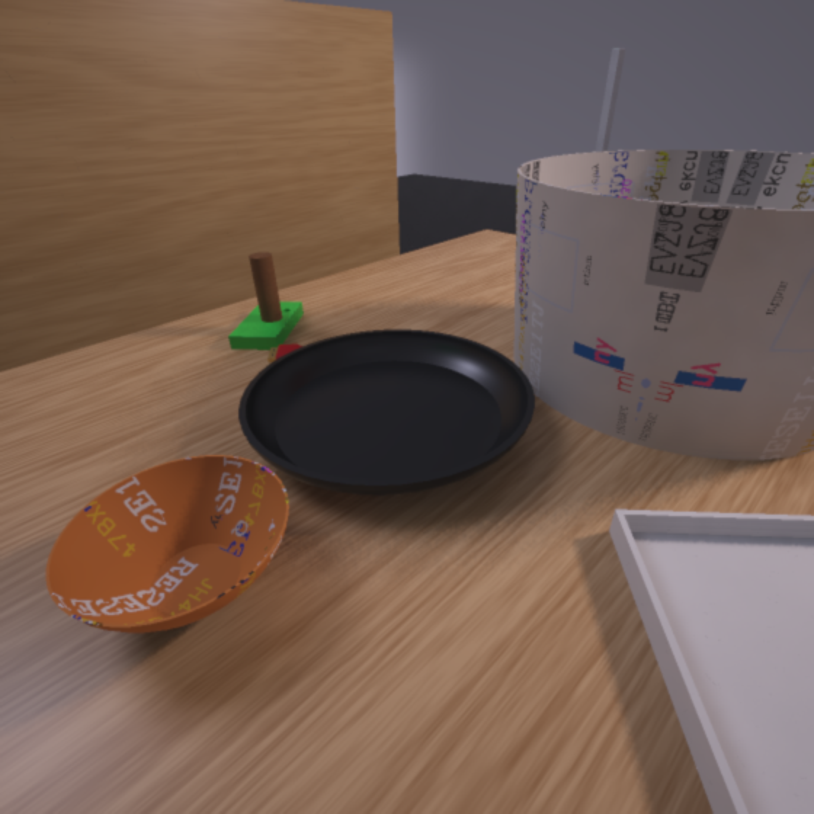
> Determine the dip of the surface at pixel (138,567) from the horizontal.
Roughly 43°.
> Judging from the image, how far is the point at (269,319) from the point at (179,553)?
Roughly 26.1 cm.
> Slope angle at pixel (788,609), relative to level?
Roughly 0°.
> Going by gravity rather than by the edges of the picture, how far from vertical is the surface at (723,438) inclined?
Roughly 5°.
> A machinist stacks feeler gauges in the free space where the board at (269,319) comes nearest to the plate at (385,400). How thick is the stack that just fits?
Roughly 5.8 cm.
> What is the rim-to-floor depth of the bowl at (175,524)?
Roughly 3.4 cm.
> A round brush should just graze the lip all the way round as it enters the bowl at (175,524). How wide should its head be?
Roughly 9.2 cm.
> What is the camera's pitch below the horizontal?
Roughly 33°.
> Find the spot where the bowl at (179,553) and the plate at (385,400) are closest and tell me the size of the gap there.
Roughly 1.6 cm.
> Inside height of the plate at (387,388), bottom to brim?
Roughly 1.9 cm.
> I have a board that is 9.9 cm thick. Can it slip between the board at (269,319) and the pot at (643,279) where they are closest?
Yes.
